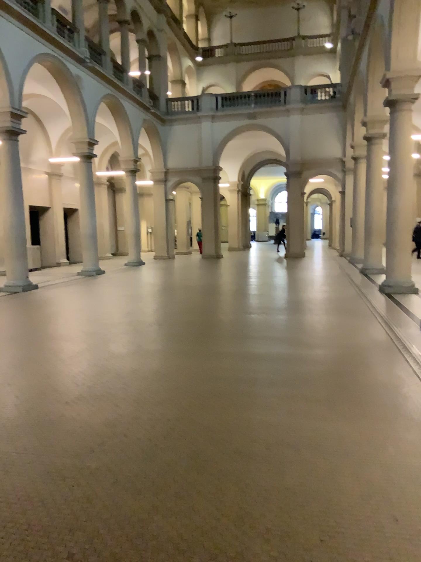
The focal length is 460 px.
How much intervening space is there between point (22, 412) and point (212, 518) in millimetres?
2139

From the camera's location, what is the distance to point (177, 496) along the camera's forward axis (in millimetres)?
2645

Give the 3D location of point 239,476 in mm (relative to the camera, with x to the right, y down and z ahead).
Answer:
(180, 1232, 2844)

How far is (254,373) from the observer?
4.78 m

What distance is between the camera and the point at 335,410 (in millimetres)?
3797

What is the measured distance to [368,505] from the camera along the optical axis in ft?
8.31

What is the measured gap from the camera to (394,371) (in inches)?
185

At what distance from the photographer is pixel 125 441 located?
333 cm

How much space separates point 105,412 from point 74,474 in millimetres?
958

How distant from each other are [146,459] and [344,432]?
144 centimetres

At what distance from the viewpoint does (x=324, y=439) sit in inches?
130

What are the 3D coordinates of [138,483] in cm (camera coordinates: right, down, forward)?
(-43, 124, 278)

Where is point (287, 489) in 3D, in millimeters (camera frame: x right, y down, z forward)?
(451, 1245, 2697)

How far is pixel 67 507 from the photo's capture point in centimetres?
256

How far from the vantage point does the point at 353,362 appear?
4969mm
